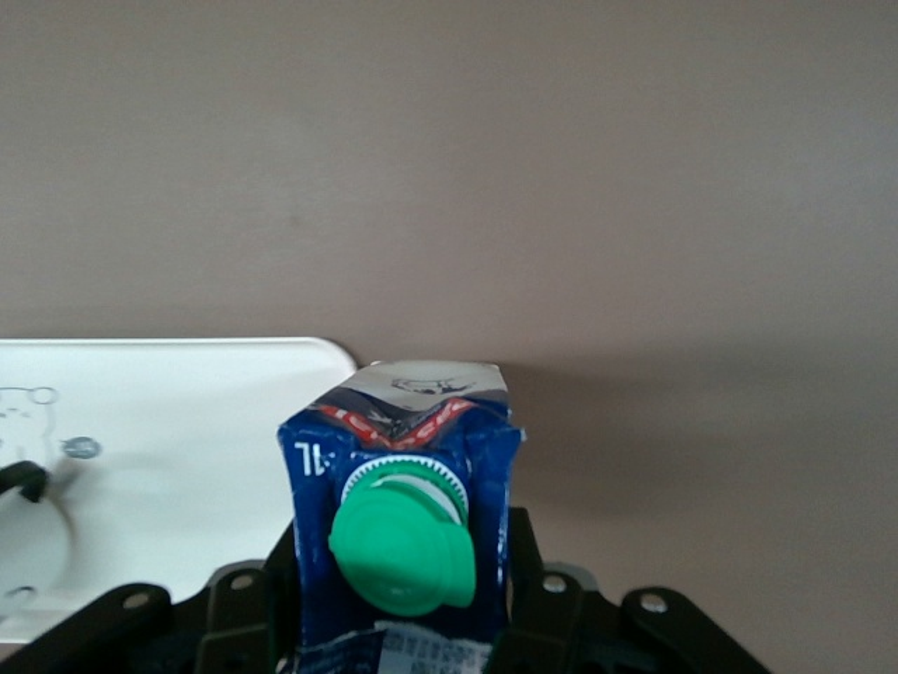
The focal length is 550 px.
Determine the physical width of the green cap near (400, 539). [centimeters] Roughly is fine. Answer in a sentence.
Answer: A grasp on the green cap near (400, 539) requires a jaw opening of about 3 centimeters.
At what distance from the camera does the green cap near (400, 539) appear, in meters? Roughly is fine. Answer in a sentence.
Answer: The camera is separated from the green cap near (400, 539) by 0.12 meters.
